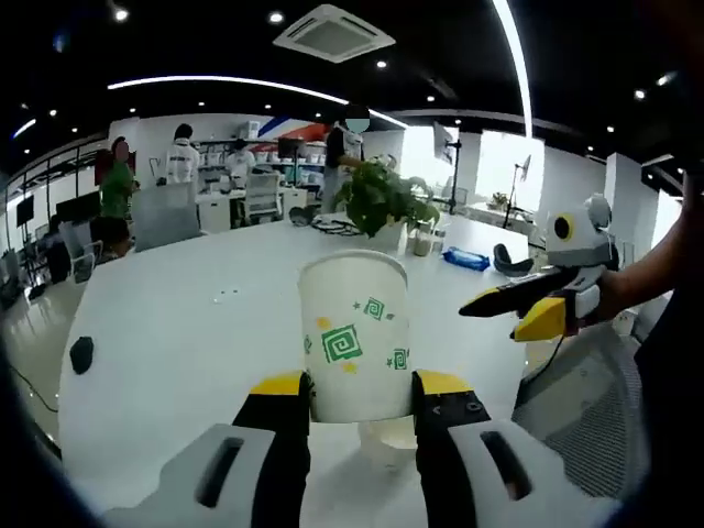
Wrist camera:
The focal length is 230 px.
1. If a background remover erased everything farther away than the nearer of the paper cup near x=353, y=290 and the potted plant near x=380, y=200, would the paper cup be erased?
no
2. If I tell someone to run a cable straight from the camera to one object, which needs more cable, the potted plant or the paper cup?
the potted plant
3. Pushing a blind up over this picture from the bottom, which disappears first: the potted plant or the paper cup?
the paper cup
